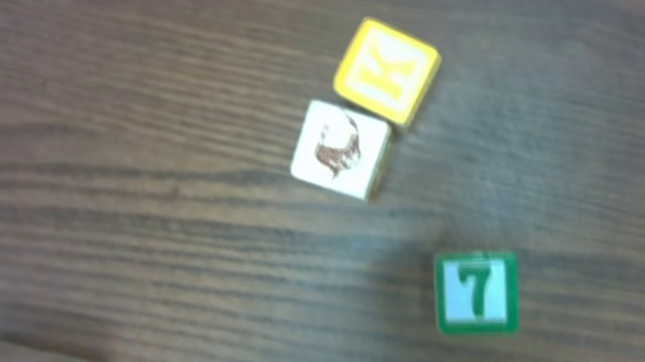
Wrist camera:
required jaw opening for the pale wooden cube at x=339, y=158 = 3 cm
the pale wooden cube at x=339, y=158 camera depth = 16 cm
